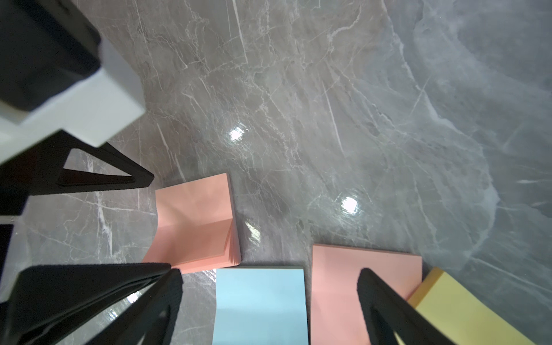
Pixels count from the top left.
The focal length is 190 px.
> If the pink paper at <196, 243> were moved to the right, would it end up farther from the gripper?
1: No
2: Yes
1: No
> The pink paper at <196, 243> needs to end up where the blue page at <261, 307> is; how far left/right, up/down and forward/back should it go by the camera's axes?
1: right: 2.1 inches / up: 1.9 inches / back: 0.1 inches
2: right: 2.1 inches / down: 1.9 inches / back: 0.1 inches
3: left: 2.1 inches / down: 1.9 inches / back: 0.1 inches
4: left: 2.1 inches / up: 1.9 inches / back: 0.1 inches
2: right: 2.1 inches / down: 1.9 inches / back: 0.1 inches
